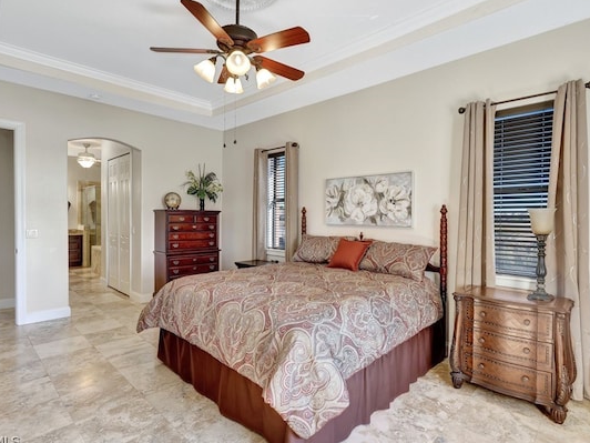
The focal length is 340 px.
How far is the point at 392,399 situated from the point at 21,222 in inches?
180

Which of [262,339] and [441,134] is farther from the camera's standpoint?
[441,134]

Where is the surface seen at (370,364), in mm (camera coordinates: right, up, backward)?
(515, -968, -2286)

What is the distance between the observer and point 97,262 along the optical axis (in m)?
7.55

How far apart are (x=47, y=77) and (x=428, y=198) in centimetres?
443

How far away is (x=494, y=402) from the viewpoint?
97.7 inches

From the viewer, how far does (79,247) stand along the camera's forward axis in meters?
8.49

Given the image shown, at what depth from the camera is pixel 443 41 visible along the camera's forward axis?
293 centimetres

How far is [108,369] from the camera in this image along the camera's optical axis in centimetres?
301

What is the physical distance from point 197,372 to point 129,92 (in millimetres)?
3697

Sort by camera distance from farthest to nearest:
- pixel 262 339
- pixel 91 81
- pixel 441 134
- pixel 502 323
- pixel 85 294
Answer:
pixel 85 294 > pixel 91 81 > pixel 441 134 > pixel 502 323 > pixel 262 339

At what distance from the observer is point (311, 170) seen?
15.0 feet

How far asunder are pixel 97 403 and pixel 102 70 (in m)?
3.65

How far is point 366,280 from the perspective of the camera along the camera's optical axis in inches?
115

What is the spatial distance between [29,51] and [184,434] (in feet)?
13.4

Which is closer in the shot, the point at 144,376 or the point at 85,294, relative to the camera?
the point at 144,376

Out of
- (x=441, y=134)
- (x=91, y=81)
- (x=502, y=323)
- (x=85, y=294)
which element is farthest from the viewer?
(x=85, y=294)

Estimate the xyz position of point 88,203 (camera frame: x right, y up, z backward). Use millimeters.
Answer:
(-5273, 455, -8643)

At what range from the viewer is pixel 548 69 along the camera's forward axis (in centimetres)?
274

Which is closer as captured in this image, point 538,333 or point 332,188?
point 538,333

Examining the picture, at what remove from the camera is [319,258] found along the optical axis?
12.9 feet

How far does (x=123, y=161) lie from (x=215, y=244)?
214 centimetres

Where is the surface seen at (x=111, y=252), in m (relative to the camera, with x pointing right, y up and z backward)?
(-3.39, -0.57, -6.26)
